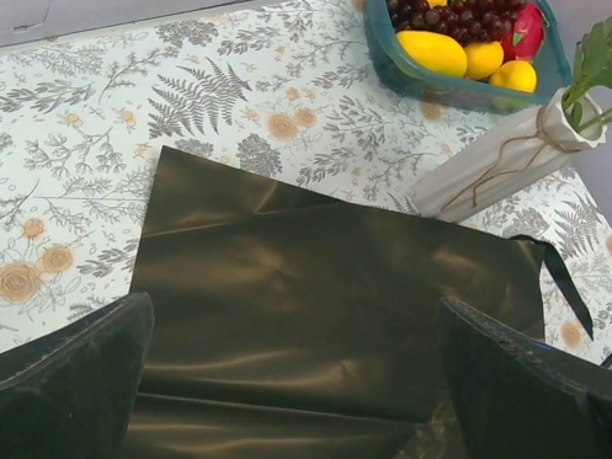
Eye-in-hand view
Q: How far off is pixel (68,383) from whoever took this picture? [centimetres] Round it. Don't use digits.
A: ten centimetres
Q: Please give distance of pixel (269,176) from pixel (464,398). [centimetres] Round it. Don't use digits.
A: fifty centimetres
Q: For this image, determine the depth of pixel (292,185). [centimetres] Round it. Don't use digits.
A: sixty-one centimetres
